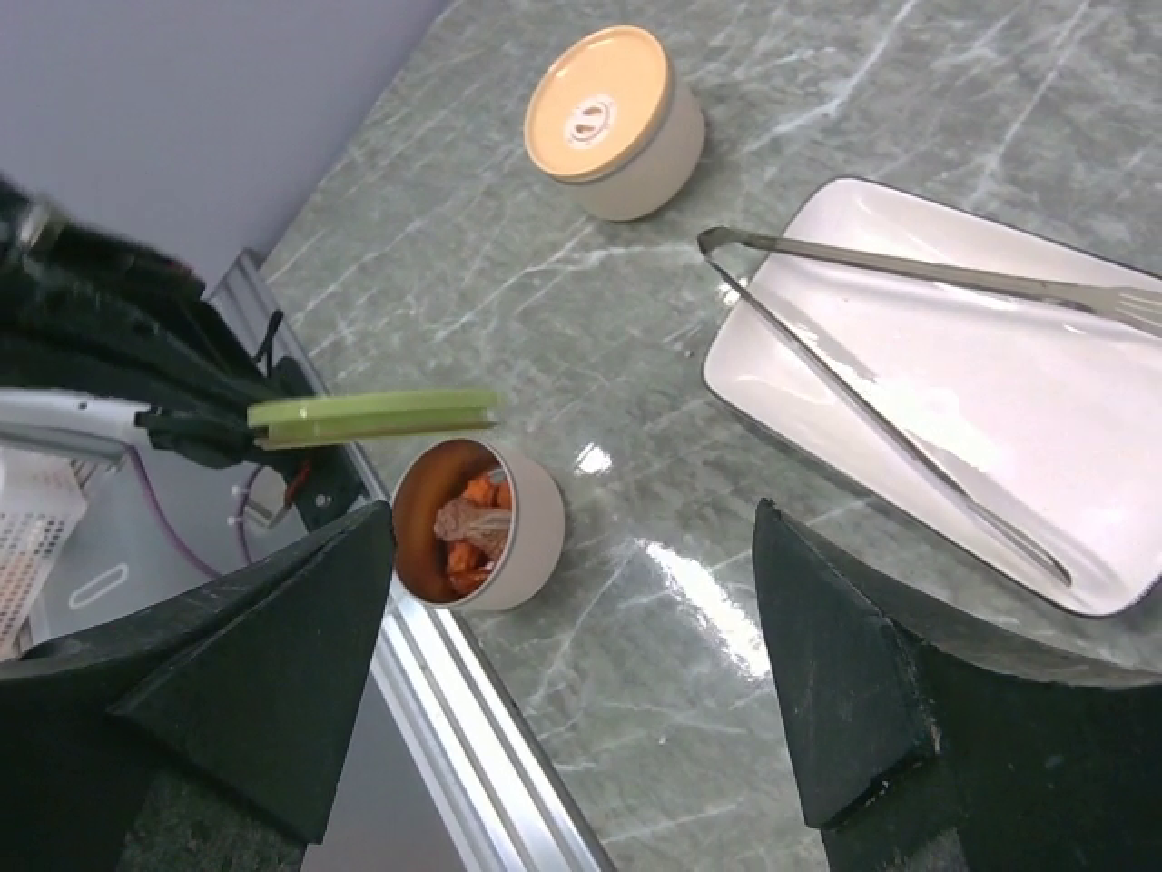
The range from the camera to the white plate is 35.4 centimeters.
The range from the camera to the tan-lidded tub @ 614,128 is 47.8 centimeters.
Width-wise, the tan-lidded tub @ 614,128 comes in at 13.1 centimeters.
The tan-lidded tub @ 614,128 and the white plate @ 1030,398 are 30.4 centimeters apart.
